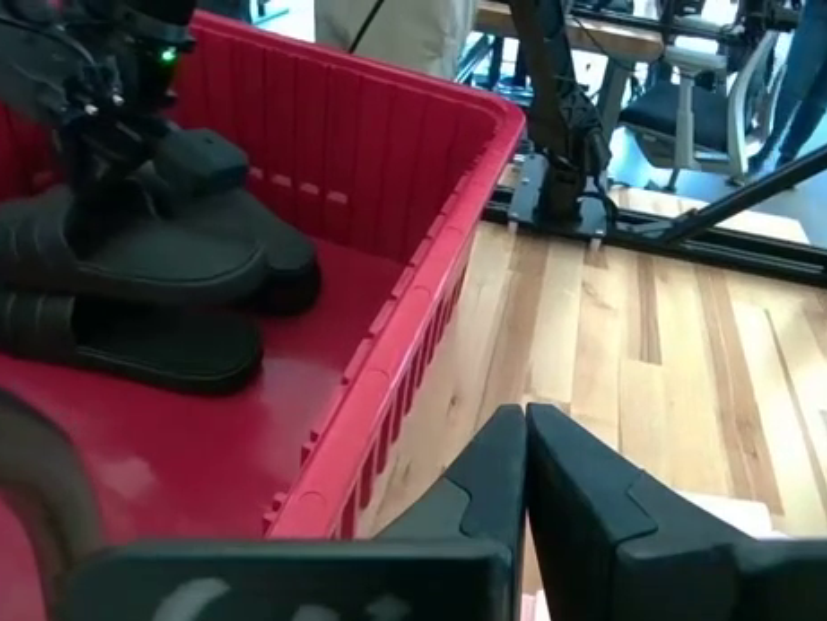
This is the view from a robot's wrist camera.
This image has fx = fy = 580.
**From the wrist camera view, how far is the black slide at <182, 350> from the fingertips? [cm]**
43.1 centimetres

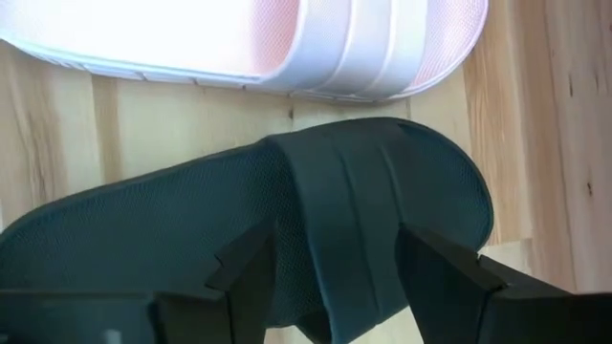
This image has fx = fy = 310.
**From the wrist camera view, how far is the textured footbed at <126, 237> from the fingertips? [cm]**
9.4 centimetres

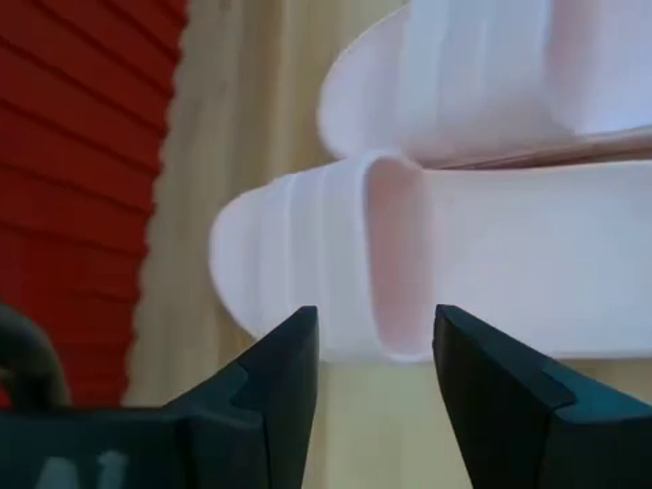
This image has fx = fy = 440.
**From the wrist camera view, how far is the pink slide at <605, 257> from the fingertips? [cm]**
11.5 centimetres

